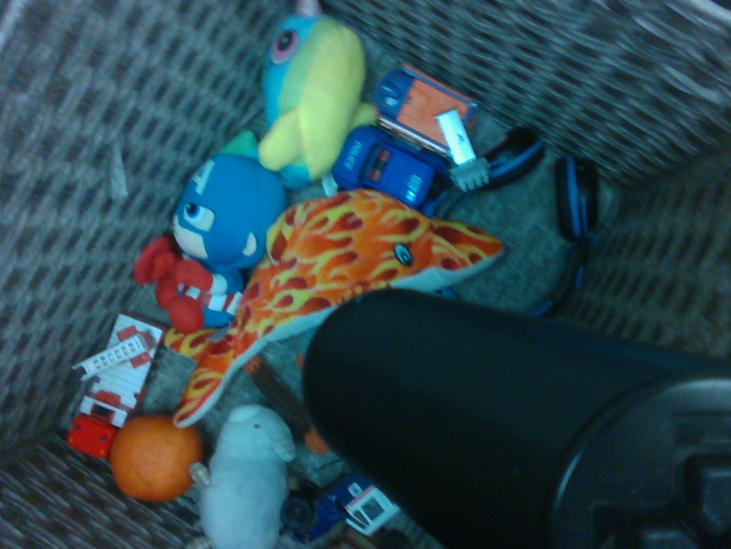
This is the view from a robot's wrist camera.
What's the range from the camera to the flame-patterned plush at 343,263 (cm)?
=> About 60.5 cm.
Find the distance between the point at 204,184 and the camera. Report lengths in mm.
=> About 607 mm.
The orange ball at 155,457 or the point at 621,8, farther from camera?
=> The orange ball at 155,457.
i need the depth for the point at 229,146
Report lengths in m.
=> About 0.653 m.
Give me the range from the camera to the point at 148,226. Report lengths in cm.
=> About 63.4 cm.
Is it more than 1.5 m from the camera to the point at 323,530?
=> No.
